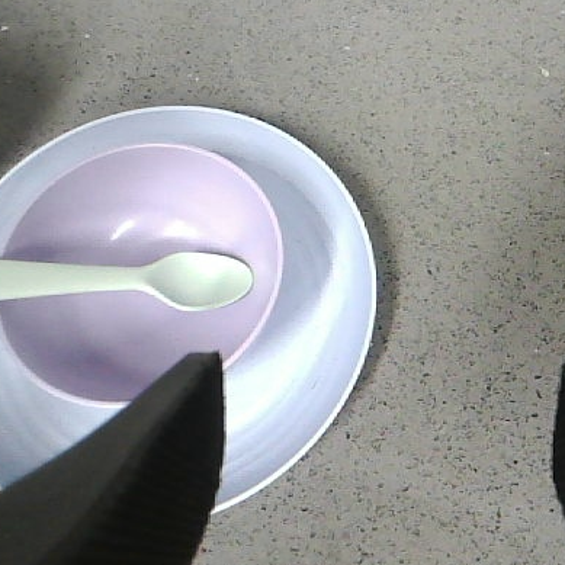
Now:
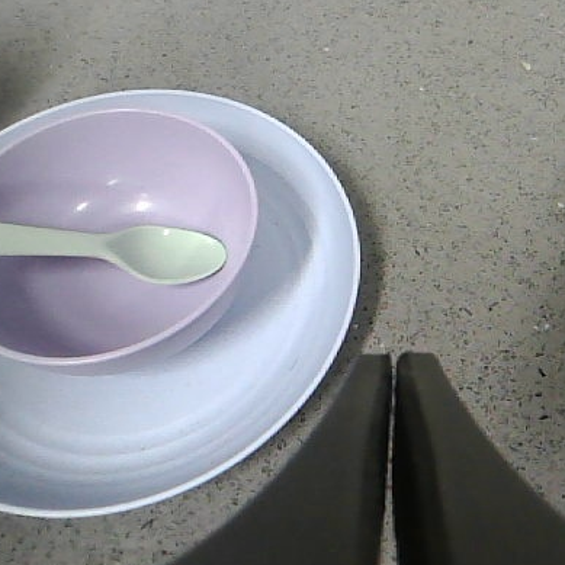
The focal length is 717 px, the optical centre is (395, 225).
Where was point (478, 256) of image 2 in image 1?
[487, 277]
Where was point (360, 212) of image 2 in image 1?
[377, 229]
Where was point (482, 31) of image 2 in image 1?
[502, 29]
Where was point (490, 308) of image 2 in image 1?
[495, 330]
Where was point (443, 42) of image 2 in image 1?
[463, 42]
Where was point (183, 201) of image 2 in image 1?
[211, 220]
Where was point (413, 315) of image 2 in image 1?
[424, 335]
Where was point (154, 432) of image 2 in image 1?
hidden
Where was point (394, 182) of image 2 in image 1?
[410, 197]
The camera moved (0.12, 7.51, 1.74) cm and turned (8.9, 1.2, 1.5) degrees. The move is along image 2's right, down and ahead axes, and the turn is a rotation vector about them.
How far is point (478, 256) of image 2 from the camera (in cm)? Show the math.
Same point in image 1: (487, 277)
Lens distortion: small
With the camera's turn undone = (487, 277) rotated by (-8.9, -1.2, -1.5) degrees = (477, 389)
Shift in y = 389 − 256 = 133 px
Pixels from centre = 389 − 225 = 164 px
Depth = (focal length × move down − pixels from centre × move ahead) ÷ shift = (717 × 7.51 − 164 × 1.74) ÷ 133 = (5384.67 − 285.36) ÷ 133 = 5099.31 ÷ 133 = 38.3 cm
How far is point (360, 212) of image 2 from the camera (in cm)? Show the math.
Same point in image 1: (377, 229)
Lens distortion: small
With the camera's turn undone = (377, 229) rotated by (-8.9, -1.2, -1.5) degrees = (363, 342)
Shift in y = 342 − 212 = 130 px
Pixels from centre = 342 − 225 = 117 px
Depth = (focal length × move down − pixels from centre × move ahead) ÷ shift = (717 × 7.51 − 117 × 1.74) ÷ 130 = (5384.67 − 203.58) ÷ 130 = 5181.09 ÷ 130 = 39.9 cm
